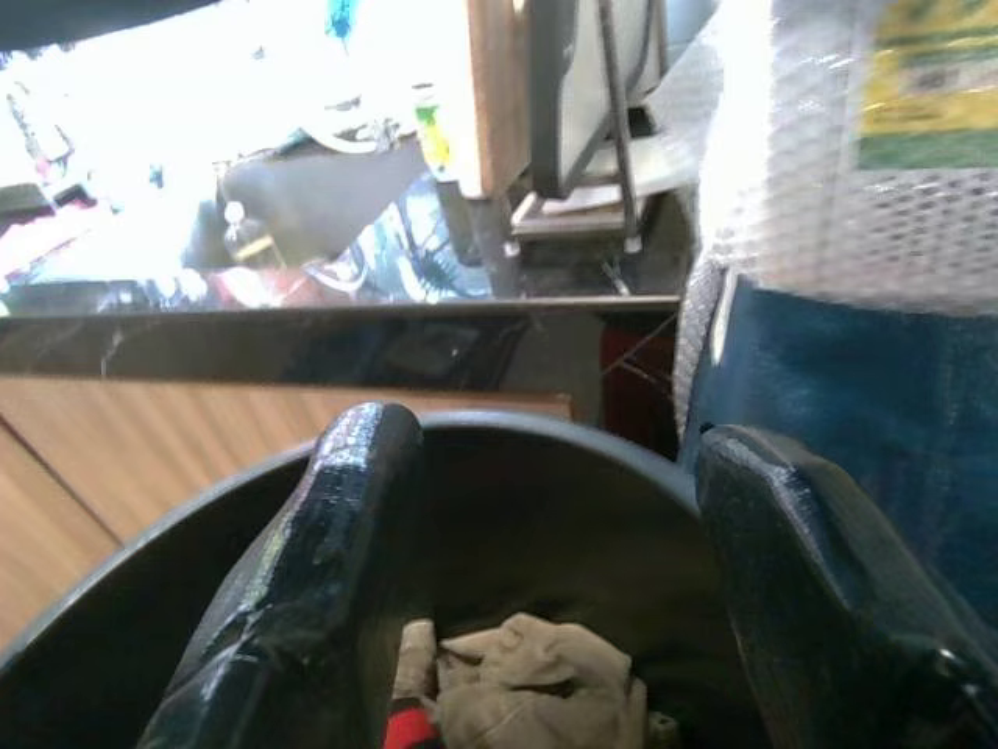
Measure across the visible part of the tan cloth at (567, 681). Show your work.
Real size ~ 10.2 cm
Opposite edges: (438, 681), (638, 681)
Size in the image = 638 - 438 = 200 px
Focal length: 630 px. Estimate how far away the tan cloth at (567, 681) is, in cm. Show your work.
Depth = focal length * real size / size in the image = 630 * 10.2 / 200 = 32.1 cm
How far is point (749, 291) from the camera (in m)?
0.322
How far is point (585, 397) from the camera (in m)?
0.517
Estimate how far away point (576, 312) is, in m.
0.465
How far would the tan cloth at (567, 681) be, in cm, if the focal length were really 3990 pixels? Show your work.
Depth = focal length * real size / size in the image = 3990 * 10.2 / 200 = 203.5 cm
